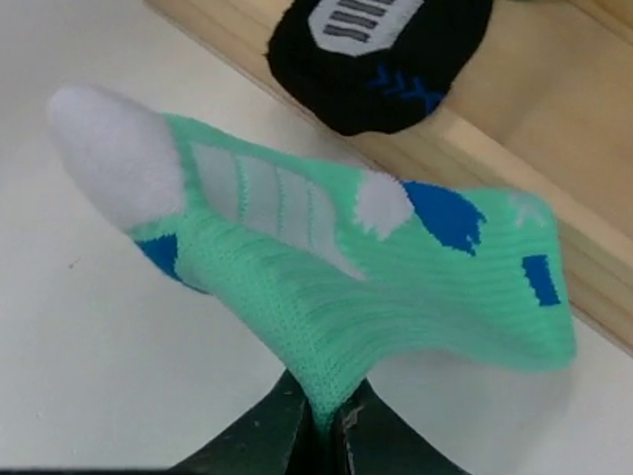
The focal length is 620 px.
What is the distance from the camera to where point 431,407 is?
279mm

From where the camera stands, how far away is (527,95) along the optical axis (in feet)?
1.268

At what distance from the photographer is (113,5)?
1.172 ft

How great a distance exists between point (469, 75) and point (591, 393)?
20.2 centimetres

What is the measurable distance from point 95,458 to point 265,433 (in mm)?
179

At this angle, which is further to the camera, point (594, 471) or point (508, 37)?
point (508, 37)

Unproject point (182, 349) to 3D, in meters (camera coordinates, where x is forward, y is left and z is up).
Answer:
(0.270, 0.058, -0.049)

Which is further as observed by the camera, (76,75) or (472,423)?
(76,75)

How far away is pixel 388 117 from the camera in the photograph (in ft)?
0.895

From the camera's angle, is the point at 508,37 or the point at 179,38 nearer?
the point at 179,38

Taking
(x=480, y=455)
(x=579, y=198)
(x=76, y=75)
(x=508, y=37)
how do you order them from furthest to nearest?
(x=508, y=37) → (x=579, y=198) → (x=76, y=75) → (x=480, y=455)

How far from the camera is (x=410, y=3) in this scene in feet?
0.909

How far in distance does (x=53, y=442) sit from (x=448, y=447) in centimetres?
16.6

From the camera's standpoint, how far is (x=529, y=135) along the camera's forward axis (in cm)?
37.1

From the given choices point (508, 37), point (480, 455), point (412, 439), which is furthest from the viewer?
point (508, 37)

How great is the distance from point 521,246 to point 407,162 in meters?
0.088

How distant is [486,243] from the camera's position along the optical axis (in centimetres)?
24.4

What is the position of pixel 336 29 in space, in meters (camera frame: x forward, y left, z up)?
(0.280, -0.009, 0.092)

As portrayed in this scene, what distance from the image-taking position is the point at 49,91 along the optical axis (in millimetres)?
321

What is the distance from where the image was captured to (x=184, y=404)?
258 mm

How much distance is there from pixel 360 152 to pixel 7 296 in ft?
0.610

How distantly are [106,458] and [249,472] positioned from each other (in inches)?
7.52

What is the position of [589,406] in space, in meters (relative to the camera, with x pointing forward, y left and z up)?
(0.295, -0.135, -0.083)
